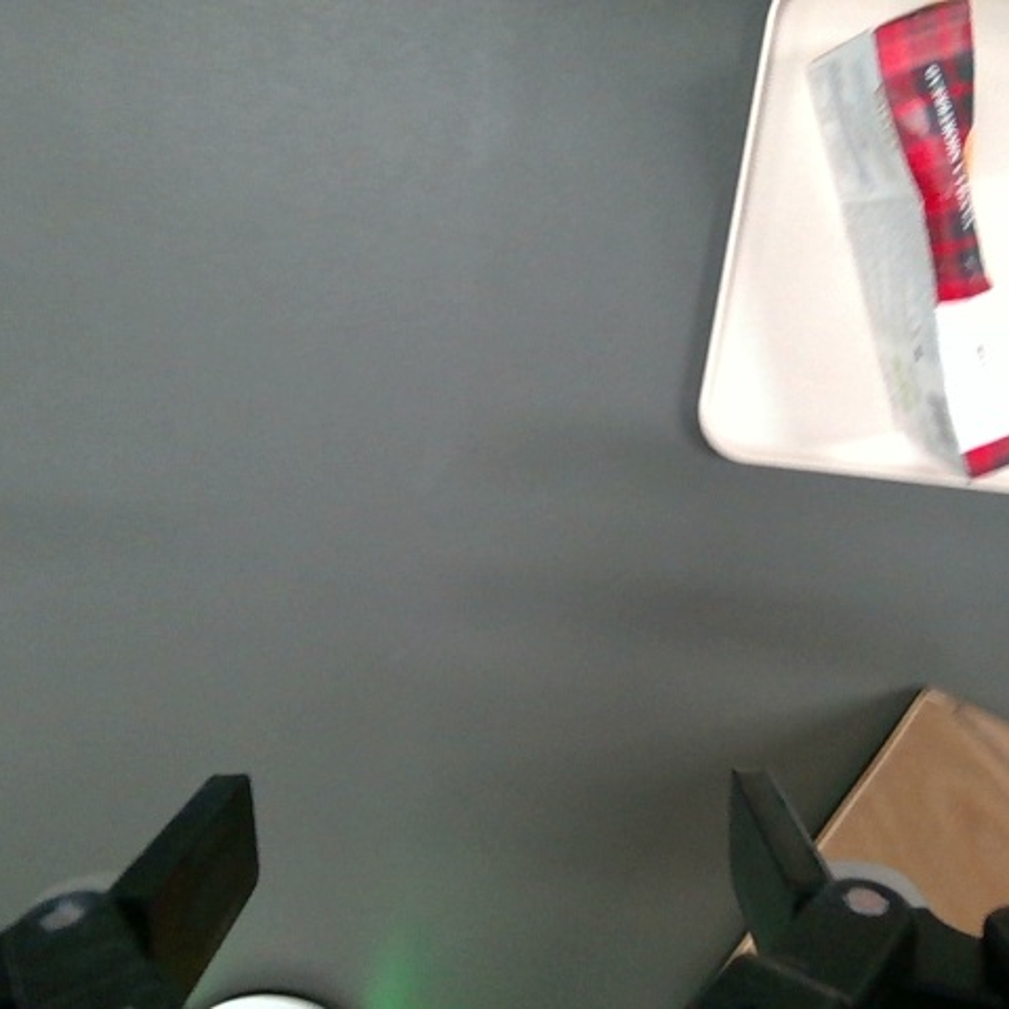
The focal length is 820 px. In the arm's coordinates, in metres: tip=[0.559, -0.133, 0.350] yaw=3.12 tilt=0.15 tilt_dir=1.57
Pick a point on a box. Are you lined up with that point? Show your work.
Box: at (930, 232)
Spot straight below the gripper: (519, 426)
Error right in the picture ~ 0.186 m
Error up in the picture ~ 0.106 m
Picture right, in the arm's axes = (cos(yaw), sin(yaw)) = (cos(3.12), sin(3.12)) = (-1.000, 0.022)
Picture up, in the arm's axes = (-sin(yaw), cos(yaw)) = (-0.022, -1.000)
Move = error right * picture right + error up * picture up = 0.186 * (-1.000, 0.022) + 0.106 * (-0.022, -1.000) = (-0.188, -0.102) m
Target = tip + move = (0.559, -0.133) + (-0.188, -0.102) = (0.371, -0.235) m
Distance to move = sqrt((-0.188)**2 + (-0.102)**2) = 0.214 m
Lined up (within 0.02 m)? 0.214 >= 0.02, so no
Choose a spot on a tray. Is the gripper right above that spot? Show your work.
Tray: at (759, 379)
Spot straight below the gripper: (519, 426)
Error right in the picture ~ 0.142 m
Error up in the picture ~ 0.027 m
Picture right, in the arm's axes = (cos(yaw), sin(yaw)) = (cos(3.12), sin(3.12)) = (-1.000, 0.022)
Picture up, in the arm's axes = (-sin(yaw), cos(yaw)) = (-0.022, -1.000)
Move = error right * picture right + error up * picture up = 0.142 * (-1.000, 0.022) + 0.027 * (-0.022, -1.000) = (-0.143, -0.024) m
Target = tip + move = (0.559, -0.133) + (-0.143, -0.024) = (0.416, -0.157) m
Distance to move = sqrt((-0.143)**2 + (-0.024)**2) = 0.145 m
Lined up (within 0.02 m)? 0.145 >= 0.02, so no
